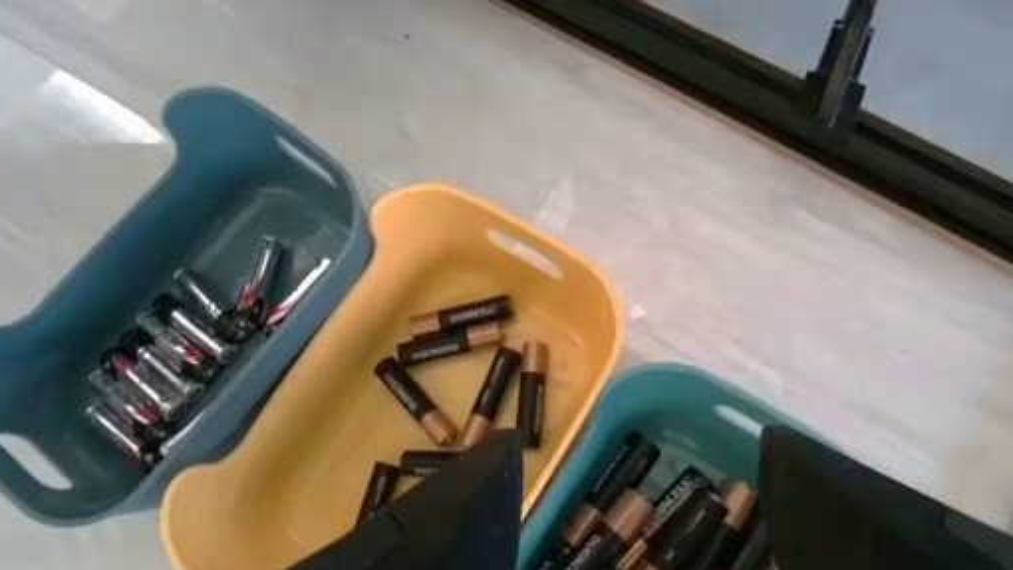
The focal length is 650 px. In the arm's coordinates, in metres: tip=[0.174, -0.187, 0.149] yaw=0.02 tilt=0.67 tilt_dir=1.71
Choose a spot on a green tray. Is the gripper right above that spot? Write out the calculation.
Green tray: pixel (644, 557)
Spot straight below the gripper: (648, 514)
Error right in the picture ≈ -0.001 m
Error up in the picture ≈ -0.015 m
Picture right, in the arm's axes = (cos(yaw), sin(yaw)) = (cos(0.02), sin(0.02)) = (1.000, 0.020)
Picture up, in the arm's axes = (-sin(yaw), cos(yaw)) = (-0.020, 1.000)
Move = error right · picture right + error up · picture up = -0.001 · (1.000, 0.020) + (-0.015) · (-0.020, 1.000) = (-0.001, -0.015) m
New position = tip + move = (0.174, -0.187) + (-0.001, -0.015) = (0.173, -0.202) m
Length of the move = √((-0.001)² + (-0.015)²) = 0.015 m
Lined up (within 0.02 m)? 0.015 < 0.02, so yes
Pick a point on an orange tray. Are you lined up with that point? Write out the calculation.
Orange tray: pixel (455, 378)
Spot straight below the gripper: (648, 514)
Error right in the picture ≈ -0.077 m
Error up in the picture ≈ 0.056 m
Picture right, in the arm's axes = (cos(yaw), sin(yaw)) = (cos(0.02), sin(0.02)) = (1.000, 0.020)
Picture up, in the arm's axes = (-sin(yaw), cos(yaw)) = (-0.020, 1.000)
Move = error right · picture right + error up · picture up = -0.077 · (1.000, 0.020) + 0.056 · (-0.020, 1.000) = (-0.078, 0.054) m
New position = tip + move = (0.174, -0.187) + (-0.078, 0.054) = (0.096, -0.133) m
Length of the move = √((-0.078)² + 0.054²) = 0.095 m
Lined up (within 0.02 m)? 0.095 ≥ 0.02, so no
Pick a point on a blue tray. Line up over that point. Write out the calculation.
Blue tray: pixel (169, 346)
Spot straight below the gripper: (648, 514)
Error right in the picture ≈ -0.201 m
Error up in the picture ≈ 0.070 m
Picture right, in the arm's axes = (cos(yaw), sin(yaw)) = (cos(0.02), sin(0.02)) = (1.000, 0.020)
Picture up, in the arm's axes = (-sin(yaw), cos(yaw)) = (-0.020, 1.000)
Move = error right · picture right + error up · picture up = -0.201 · (1.000, 0.020) + 0.070 · (-0.020, 1.000) = (-0.202, 0.066) m
New position = tip + move = (0.174, -0.187) + (-0.202, 0.066) = (-0.028, -0.121) m
Length of the move = √((-0.202)² + 0.066²) = 0.213 m
Lined up before moving (within 0.02 m)? 0.213 ≥ 0.02, so no
